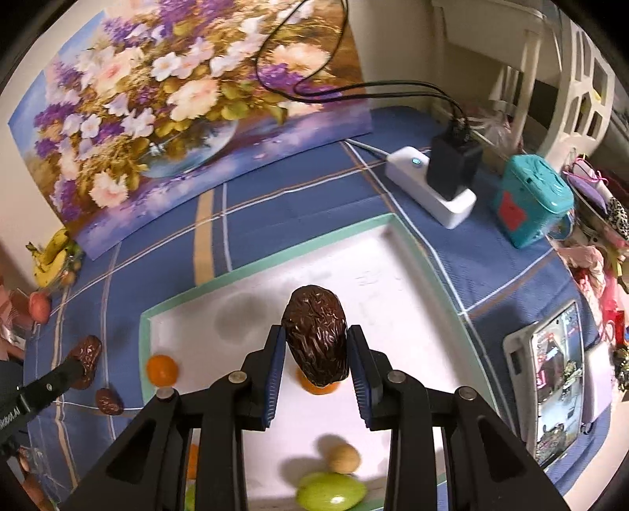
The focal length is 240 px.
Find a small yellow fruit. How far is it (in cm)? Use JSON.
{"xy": [344, 458], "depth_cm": 13.3}
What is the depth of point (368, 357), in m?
0.085
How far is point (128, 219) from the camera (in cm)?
32.1
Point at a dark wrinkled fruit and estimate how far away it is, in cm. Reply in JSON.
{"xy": [313, 320], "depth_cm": 11.3}
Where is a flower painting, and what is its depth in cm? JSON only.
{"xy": [151, 109], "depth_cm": 22.0}
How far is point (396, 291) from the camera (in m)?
0.208
